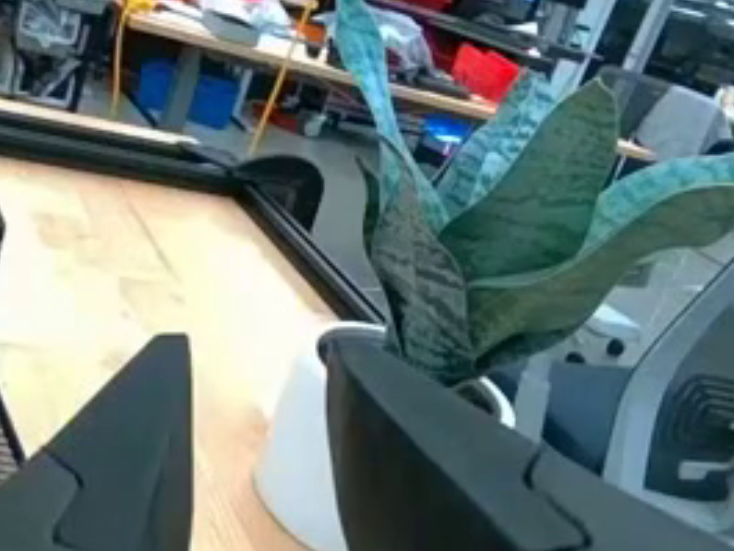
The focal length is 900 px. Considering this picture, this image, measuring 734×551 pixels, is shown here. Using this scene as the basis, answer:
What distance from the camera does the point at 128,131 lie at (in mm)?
834

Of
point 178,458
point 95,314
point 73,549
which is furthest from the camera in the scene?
point 95,314

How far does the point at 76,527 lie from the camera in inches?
2.33

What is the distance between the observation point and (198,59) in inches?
101.23

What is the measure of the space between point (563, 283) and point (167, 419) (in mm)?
303

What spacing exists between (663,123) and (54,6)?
2187 millimetres

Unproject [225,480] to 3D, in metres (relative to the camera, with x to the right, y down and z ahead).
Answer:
(-0.066, 0.095, 0.415)

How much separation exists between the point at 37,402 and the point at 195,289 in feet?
0.646

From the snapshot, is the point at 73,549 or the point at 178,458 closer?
the point at 73,549

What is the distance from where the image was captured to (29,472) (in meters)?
0.067

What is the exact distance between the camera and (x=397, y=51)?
2748 mm

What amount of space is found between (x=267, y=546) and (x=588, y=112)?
220mm

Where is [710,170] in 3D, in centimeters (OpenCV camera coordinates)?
(12.8, -4.1, 37.8)

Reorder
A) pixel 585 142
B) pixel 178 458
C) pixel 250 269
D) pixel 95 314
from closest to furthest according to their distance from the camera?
pixel 178 458 < pixel 585 142 < pixel 95 314 < pixel 250 269

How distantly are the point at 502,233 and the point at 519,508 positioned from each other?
324mm

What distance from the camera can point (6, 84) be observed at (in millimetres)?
2107

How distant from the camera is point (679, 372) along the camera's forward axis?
5.237 ft

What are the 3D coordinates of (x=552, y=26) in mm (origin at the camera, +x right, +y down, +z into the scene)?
(916, -1282, 4813)

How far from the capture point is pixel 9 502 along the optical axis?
0.062 m

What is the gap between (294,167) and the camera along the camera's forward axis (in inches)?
32.66

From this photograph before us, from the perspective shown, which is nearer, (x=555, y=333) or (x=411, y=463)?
(x=411, y=463)

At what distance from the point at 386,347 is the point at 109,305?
20.6cm

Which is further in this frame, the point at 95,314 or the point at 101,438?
the point at 95,314
